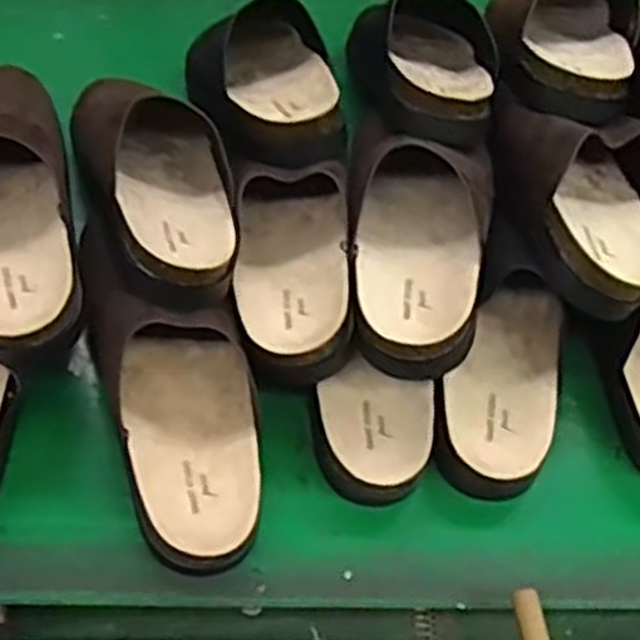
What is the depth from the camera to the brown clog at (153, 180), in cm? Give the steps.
Opposite edges: (119, 78), (192, 309)
Physical size across the view ~ 18.3 cm
Size in the image = sqrt((192 - 119)**2 + (309 - 78)**2) = 242 px
Focal length ~ 880 px
Depth = focal length * physical size / size in the image = 880 * 18.3 / 242 = 66.5 cm
